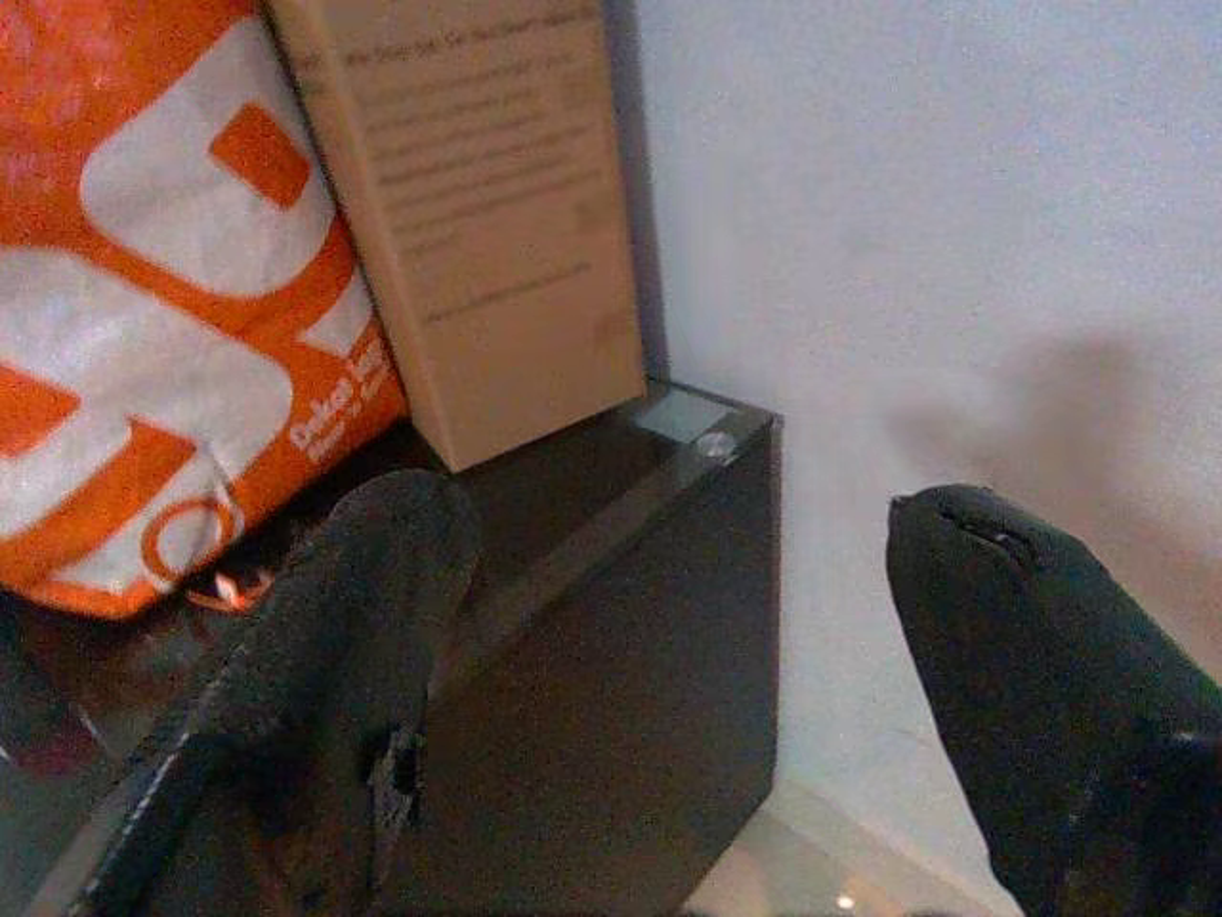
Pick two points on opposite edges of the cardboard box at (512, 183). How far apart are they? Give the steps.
Actual span ≈ 17.8 cm
Edge pixels: (356, 238), (616, 148)
Span in pixels = √((616 - 356)² + (238 - 148)²) = 275 px
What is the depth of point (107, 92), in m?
0.39
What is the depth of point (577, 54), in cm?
47.4
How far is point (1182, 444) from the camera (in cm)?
42.5
